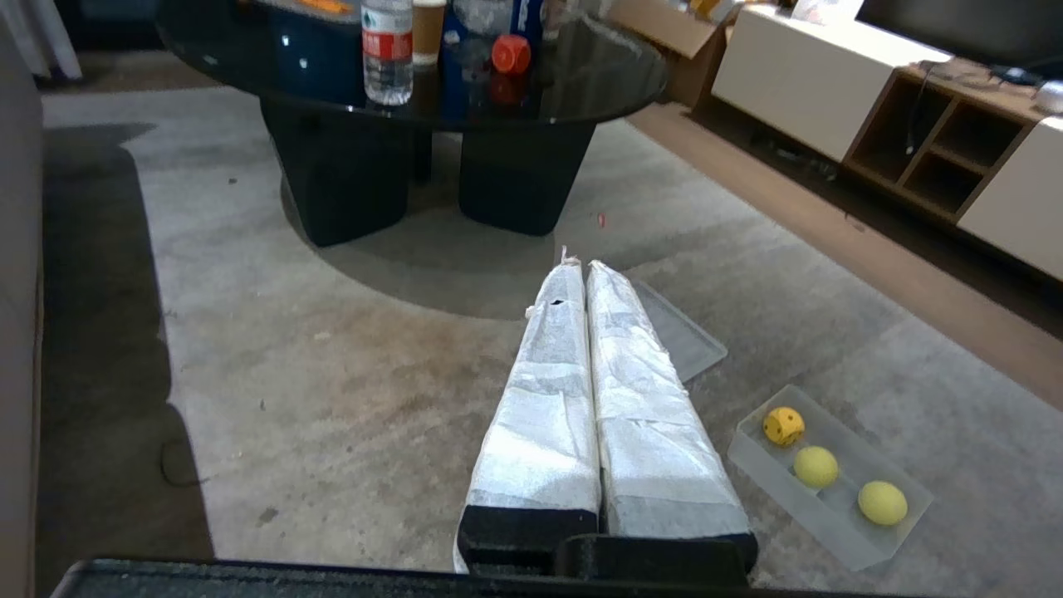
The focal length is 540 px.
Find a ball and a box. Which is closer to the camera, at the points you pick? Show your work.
Ball: at (814, 462), depth ≈ 88.2 cm
Box: at (688, 38), depth ≈ 219.0 cm
Compare the depths: 88.2 < 219.0
Closer to the camera: ball
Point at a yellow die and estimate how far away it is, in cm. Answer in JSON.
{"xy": [784, 424], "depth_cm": 94.0}
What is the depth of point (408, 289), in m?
1.13
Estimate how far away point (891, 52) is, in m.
1.69
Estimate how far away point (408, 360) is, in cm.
98.0
